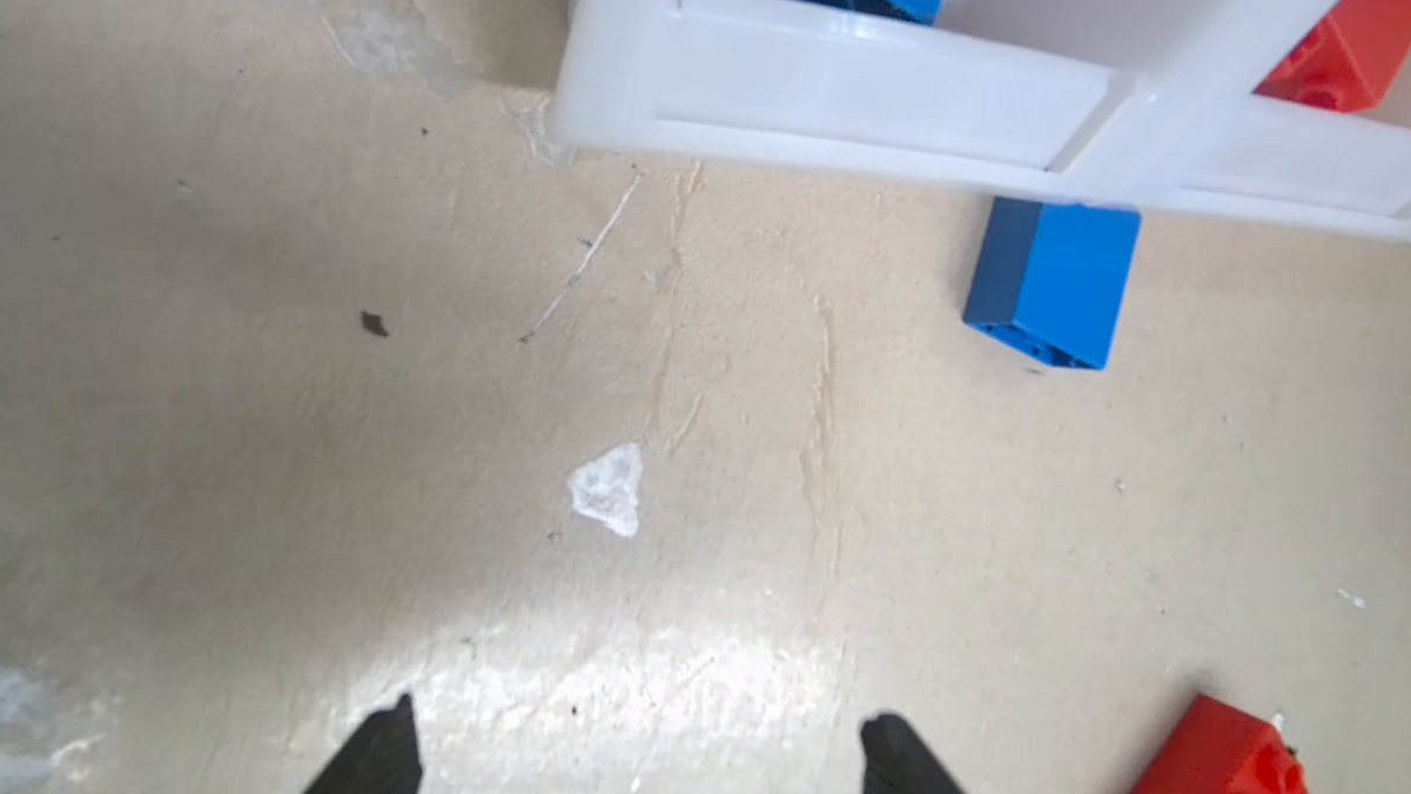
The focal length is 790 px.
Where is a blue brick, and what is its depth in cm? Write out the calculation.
Location: (1060, 254)
Endpoints: (979, 260), (1123, 296)
Apparent size = √((1123 - 979)² + (296 - 260)²) = 148 px
Actual size ≈ 3.5 cm
Distance = focal length × actual size / apparent size = 790 × 3.5 / 148 = 18.7 cm
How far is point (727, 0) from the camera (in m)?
0.12
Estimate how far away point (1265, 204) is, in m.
0.18
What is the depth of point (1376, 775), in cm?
25.2
